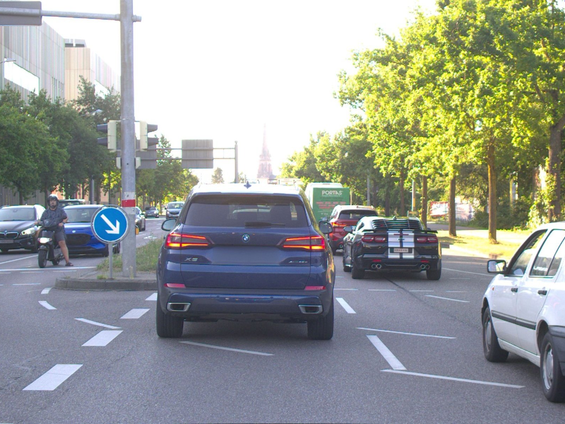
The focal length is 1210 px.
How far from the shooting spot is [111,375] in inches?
428

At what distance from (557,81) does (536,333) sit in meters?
26.8

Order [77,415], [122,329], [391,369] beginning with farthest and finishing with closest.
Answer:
[122,329]
[391,369]
[77,415]

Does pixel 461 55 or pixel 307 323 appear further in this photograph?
pixel 461 55

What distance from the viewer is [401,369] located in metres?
11.4

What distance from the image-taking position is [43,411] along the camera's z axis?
8960mm

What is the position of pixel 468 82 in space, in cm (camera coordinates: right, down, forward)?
(550, -382, 3590)

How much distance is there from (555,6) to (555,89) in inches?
101

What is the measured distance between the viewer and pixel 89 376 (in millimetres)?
10697

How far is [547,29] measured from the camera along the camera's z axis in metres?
34.8

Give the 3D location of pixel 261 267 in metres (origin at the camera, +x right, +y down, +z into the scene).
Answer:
(-0.22, 0.56, 12.28)

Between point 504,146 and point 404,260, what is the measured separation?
23.4m

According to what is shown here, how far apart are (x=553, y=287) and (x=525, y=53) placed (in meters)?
25.0

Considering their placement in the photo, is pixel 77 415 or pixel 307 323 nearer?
pixel 77 415

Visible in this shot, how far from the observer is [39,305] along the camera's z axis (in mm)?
17754

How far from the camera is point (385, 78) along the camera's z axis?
55.7 meters

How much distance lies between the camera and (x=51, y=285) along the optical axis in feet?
72.8

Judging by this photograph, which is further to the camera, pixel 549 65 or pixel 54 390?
pixel 549 65

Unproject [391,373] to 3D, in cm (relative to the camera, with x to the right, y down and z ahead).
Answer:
(99, 147, 1111)

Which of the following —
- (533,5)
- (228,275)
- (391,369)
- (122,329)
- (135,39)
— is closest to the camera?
(391,369)

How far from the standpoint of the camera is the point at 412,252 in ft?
80.4

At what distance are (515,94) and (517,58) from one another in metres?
1.27

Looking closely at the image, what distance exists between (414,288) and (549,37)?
1402 centimetres
